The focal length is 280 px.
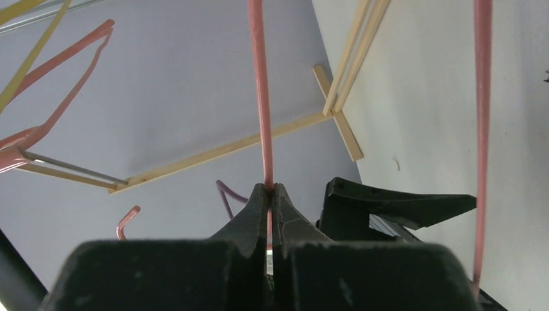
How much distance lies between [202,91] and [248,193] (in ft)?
1.010

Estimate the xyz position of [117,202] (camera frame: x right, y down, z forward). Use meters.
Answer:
(-0.423, 0.125, 0.756)

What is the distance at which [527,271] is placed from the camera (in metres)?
0.322

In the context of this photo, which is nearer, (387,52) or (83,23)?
(387,52)

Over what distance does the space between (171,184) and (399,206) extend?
25.33 inches

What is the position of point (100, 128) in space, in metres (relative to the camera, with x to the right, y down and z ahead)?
(-0.432, -0.070, 0.696)

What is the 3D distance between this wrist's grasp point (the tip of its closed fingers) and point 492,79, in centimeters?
26.8

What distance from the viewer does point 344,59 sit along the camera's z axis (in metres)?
0.470

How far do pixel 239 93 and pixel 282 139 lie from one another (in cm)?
17.1

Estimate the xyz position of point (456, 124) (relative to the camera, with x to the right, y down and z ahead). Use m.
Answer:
(0.227, -0.040, 0.343)

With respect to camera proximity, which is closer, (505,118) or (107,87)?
(505,118)

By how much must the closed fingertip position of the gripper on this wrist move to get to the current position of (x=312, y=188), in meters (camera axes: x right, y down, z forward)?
(0.119, 0.078, 0.686)

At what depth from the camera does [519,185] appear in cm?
29.0

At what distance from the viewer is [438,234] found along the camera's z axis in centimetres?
47.7

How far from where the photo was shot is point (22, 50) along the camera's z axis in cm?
64.5

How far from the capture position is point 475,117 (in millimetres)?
310

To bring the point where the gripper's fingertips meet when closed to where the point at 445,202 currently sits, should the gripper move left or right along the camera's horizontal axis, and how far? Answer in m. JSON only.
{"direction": "right", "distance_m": 0.149}

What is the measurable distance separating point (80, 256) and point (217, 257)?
17mm

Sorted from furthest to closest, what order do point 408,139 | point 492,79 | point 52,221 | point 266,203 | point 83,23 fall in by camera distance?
point 52,221 → point 83,23 → point 408,139 → point 492,79 → point 266,203

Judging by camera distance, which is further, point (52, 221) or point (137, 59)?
point (52, 221)

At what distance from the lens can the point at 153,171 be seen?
29.32 inches

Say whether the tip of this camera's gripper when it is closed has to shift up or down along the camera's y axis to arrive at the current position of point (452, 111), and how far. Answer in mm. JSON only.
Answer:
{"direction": "up", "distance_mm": 72}

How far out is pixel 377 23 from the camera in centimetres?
41.2

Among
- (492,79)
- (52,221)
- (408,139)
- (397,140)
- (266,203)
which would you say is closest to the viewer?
(266,203)

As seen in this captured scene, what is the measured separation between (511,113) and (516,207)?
109 millimetres

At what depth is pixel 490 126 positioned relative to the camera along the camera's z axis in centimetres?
29.5

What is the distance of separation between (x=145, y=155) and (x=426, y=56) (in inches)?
26.14
